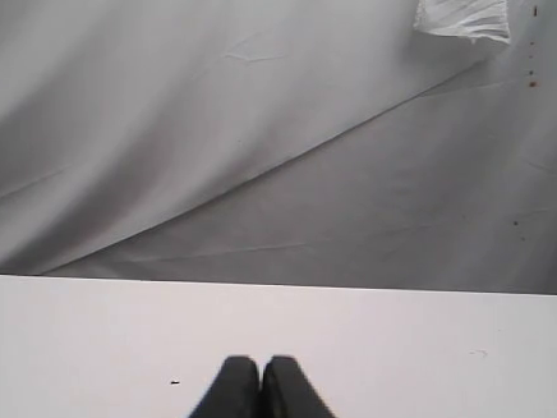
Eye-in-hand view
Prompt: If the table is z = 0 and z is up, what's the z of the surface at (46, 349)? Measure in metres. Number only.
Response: 0.000

